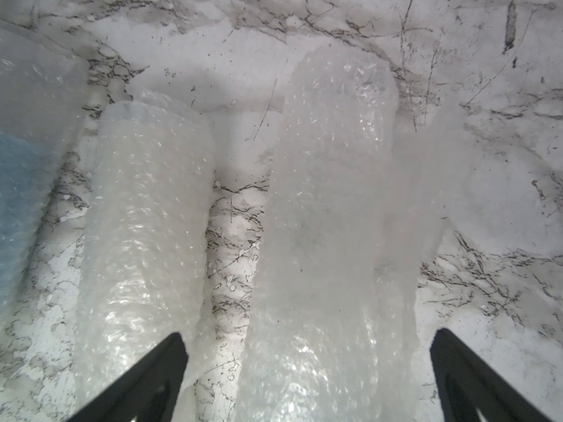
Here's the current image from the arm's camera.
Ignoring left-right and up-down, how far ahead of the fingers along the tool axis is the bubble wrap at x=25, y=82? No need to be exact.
About 5 in
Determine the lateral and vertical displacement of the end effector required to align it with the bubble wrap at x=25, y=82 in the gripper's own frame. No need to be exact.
7 in left, then 3 in up
